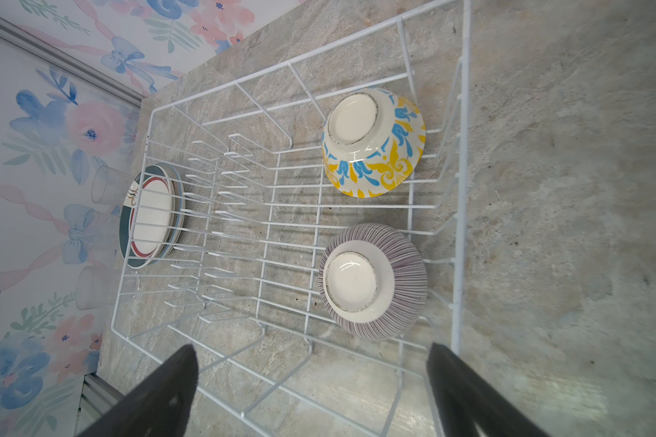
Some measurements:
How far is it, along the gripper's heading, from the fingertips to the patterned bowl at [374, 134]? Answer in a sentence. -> Only counting the approach direction, the patterned bowl at [374, 134] is forward of the fingertip plane by 7.0 in.
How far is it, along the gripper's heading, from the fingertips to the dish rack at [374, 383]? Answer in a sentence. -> Only counting the approach direction, the dish rack at [374, 383] is forward of the fingertip plane by 4.0 in.
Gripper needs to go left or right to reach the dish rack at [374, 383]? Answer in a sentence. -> To bring the tool in line with the dish rack at [374, 383], nudge it right.
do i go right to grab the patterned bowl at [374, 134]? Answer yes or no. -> yes
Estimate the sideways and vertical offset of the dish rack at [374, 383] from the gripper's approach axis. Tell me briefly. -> Shift 2.8 in right and 7.3 in down.
